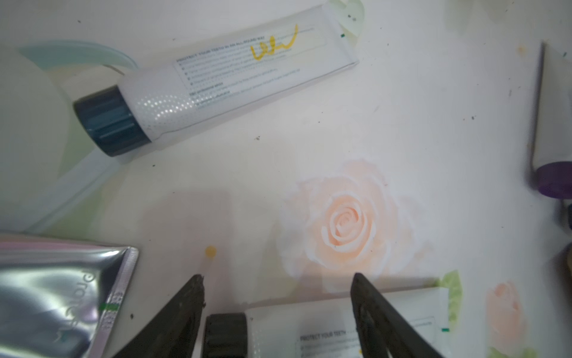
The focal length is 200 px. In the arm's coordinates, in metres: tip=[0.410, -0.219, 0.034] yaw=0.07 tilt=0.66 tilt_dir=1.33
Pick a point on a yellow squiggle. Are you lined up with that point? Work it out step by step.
Yellow squiggle: at (275, 47)
Spot straight below the gripper: (272, 272)
Gap right in the picture ≈ -0.001 m
Gap up in the picture ≈ 0.123 m
Picture right, in the arm's axes = (cos(yaw), sin(yaw)) = (cos(0.07), sin(0.07)) = (0.998, 0.070)
Picture up, in the arm's axes = (-sin(yaw), cos(yaw)) = (-0.070, 0.998)
Move = gap right × picture right + gap up × picture up = -0.001 × (0.998, 0.070) + 0.123 × (-0.070, 0.998) = (-0.010, 0.123) m
Goal = tip + move = (0.410, -0.219) + (-0.010, 0.123) = (0.400, -0.096) m
Distance to move = √((-0.010)² + 0.123²) = 0.123 m
Lined up (within 0.02 m)? 0.123 ≥ 0.02, so no
